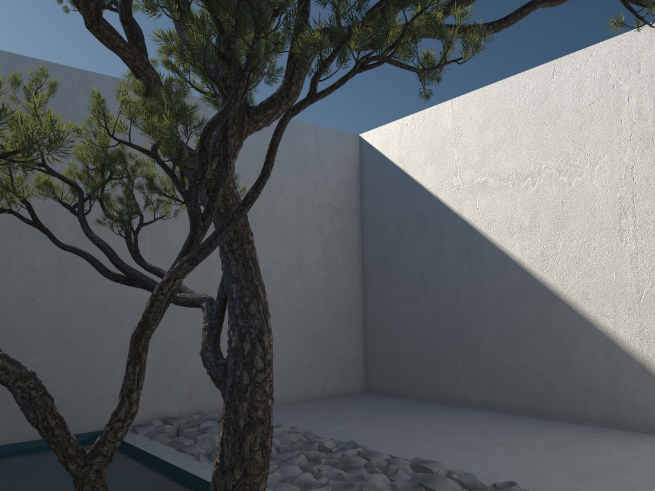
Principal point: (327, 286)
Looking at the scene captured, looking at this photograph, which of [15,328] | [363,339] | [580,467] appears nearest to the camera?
[580,467]

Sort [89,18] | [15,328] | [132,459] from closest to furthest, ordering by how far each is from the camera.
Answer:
[89,18], [132,459], [15,328]

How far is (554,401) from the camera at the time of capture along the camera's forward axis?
4322 millimetres

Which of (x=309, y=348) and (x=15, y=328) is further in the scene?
(x=309, y=348)

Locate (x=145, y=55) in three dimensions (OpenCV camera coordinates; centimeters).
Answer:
(-49, -62, 152)

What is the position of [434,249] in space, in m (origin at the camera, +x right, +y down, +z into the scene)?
(1.00, -0.35, 5.25)

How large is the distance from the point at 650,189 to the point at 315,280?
9.81 feet

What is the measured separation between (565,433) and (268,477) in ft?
6.98

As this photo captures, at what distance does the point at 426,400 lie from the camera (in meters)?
5.31

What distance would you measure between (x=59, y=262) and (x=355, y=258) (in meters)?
2.91

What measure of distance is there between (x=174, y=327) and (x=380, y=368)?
2188 millimetres

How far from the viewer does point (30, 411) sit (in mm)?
1376

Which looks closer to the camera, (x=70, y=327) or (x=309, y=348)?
(x=70, y=327)

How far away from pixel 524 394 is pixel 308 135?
3.17 m

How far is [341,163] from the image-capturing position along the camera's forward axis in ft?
19.4

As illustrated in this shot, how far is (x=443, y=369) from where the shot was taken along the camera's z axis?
516 centimetres

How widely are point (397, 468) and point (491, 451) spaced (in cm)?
75

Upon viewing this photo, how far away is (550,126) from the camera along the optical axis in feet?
14.3

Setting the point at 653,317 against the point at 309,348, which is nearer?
the point at 653,317

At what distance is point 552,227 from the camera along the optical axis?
4.35 m

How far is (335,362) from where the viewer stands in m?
5.74

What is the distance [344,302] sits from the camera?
5.85 m

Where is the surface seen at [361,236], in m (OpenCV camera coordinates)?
(0.36, -0.53, 6.04)
